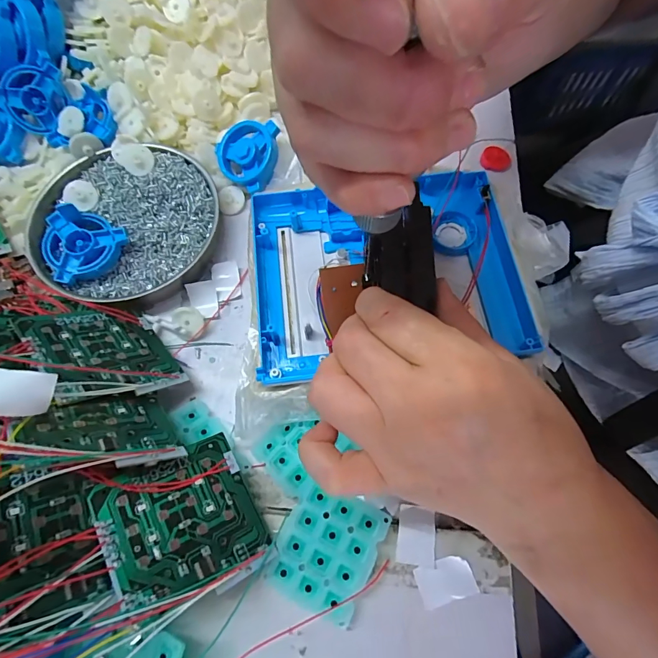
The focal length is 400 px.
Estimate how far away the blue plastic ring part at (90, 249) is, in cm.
28.8
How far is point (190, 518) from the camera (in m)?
0.20
